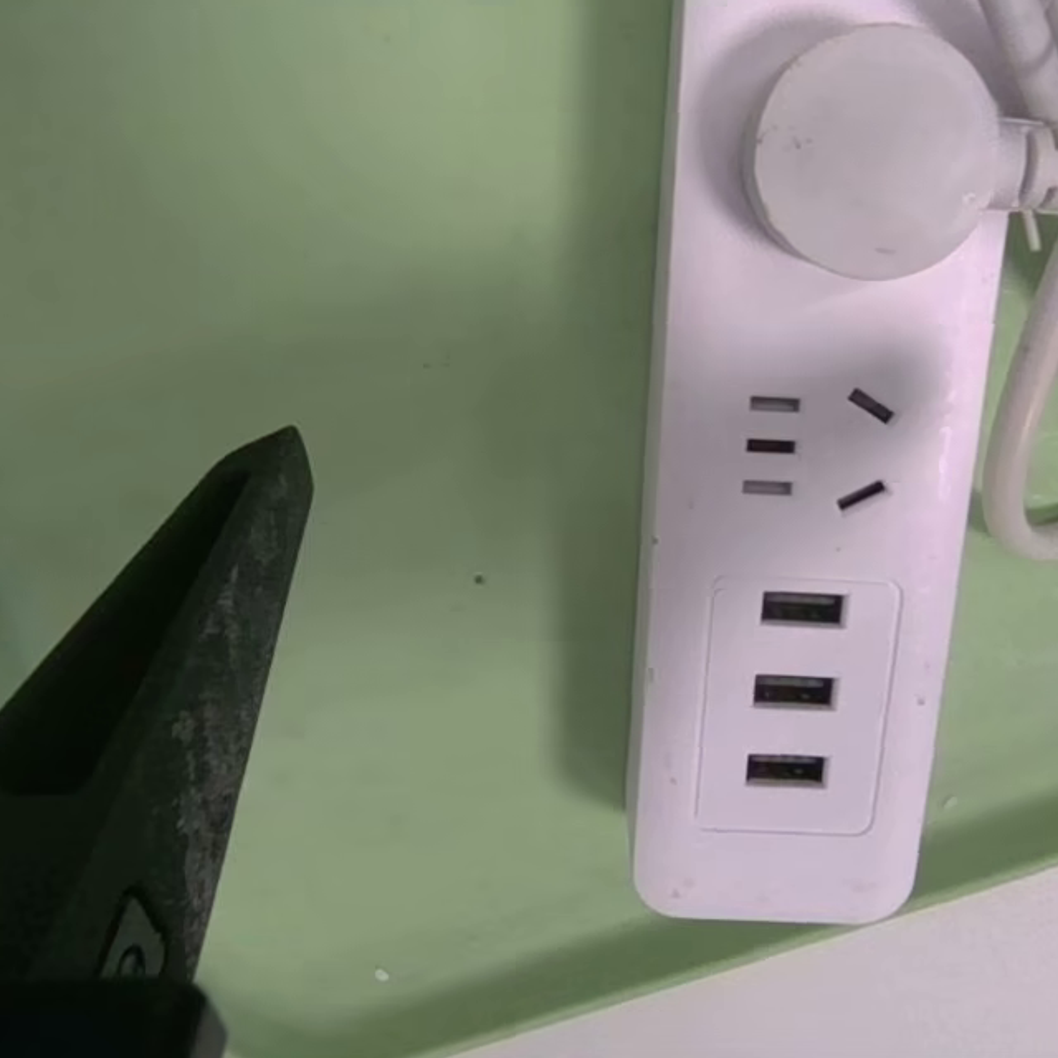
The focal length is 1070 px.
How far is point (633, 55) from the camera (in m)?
0.17
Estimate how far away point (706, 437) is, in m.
0.16
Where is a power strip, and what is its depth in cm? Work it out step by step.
Location: (824, 369)
Endpoints: (652, 400), (979, 420)
Size in pixels = √((979 − 652)² + (420 − 400)²) = 328 px
Physical size ≈ 4.9 cm
Distance = focal length × physical size ÷ size in pixels = 1070 × 4.9 ÷ 328 = 16.0 cm
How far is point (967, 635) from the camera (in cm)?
20.1
